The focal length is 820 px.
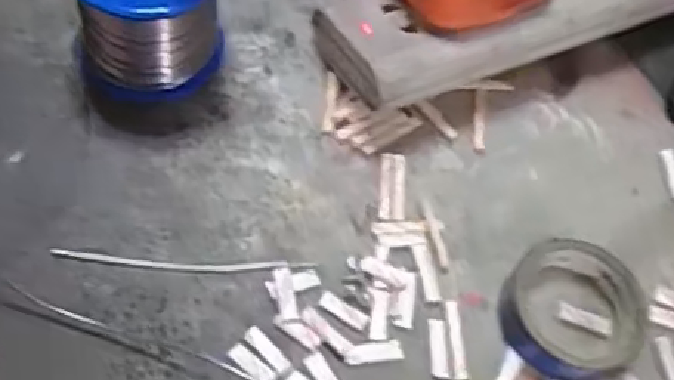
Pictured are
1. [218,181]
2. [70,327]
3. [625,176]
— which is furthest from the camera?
[625,176]

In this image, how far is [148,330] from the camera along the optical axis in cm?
31.1

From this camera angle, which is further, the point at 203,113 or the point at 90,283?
the point at 203,113

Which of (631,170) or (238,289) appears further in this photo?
(631,170)

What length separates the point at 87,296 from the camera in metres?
0.31

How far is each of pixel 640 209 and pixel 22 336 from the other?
26.4 cm

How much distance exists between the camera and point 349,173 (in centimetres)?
35.7

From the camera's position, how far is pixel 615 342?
34.0 centimetres

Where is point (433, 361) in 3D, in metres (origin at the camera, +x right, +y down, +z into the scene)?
(0.037, 0.067, 0.325)

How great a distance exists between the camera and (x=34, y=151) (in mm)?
332

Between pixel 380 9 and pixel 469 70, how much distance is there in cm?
4.7

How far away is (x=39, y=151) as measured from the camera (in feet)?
1.09

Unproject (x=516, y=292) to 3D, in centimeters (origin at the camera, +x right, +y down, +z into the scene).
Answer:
(7.3, 4.2, 34.4)

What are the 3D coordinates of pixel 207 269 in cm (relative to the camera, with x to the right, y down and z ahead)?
(-5.2, 3.2, 32.6)

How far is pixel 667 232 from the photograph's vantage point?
370mm

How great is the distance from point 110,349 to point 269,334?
0.201 ft

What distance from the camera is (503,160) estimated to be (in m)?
0.37

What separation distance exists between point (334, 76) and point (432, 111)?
0.151ft

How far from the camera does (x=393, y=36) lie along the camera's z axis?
1.134 ft

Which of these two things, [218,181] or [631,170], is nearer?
[218,181]

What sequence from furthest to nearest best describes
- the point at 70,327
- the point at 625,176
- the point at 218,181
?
the point at 625,176
the point at 218,181
the point at 70,327

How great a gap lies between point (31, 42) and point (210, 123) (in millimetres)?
89

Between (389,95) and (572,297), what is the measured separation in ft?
0.37
